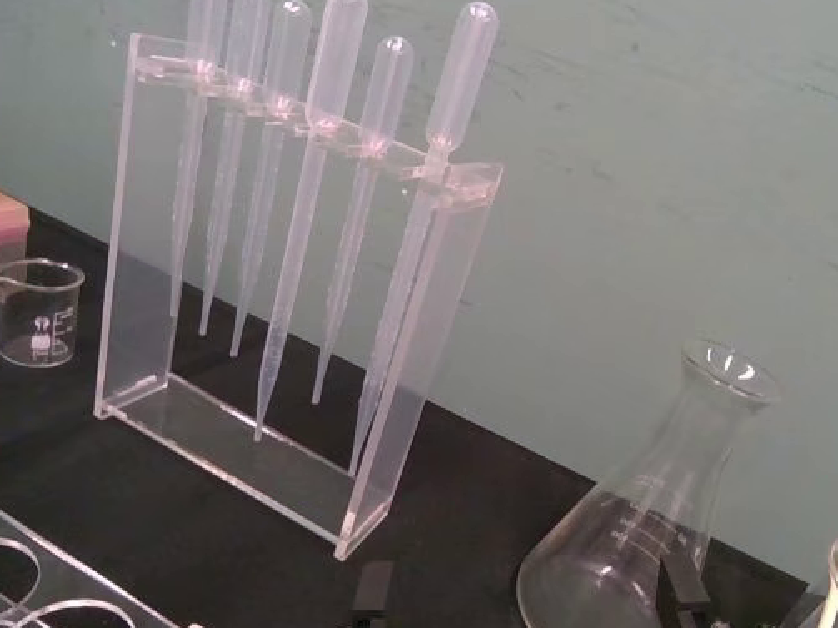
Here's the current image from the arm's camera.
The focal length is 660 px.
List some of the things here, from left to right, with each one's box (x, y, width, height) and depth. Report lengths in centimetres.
clear acrylic pipette rack: [95, 35, 406, 525], 35.1 cm
plastic transfer pipette: [312, 37, 101, 366], 23.0 cm
plastic transfer pipette: [350, 2, 148, 474], 22.8 cm

